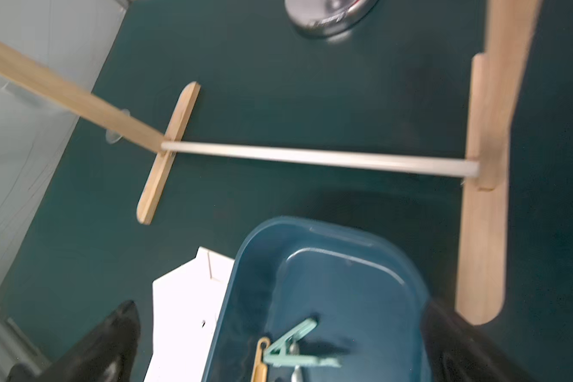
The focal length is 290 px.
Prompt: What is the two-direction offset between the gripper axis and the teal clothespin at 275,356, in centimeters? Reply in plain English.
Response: You'd move 0.4 centimetres to the left and 19.6 centimetres down.

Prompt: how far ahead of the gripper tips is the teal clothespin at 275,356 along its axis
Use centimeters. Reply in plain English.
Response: Close to 10.4 centimetres.

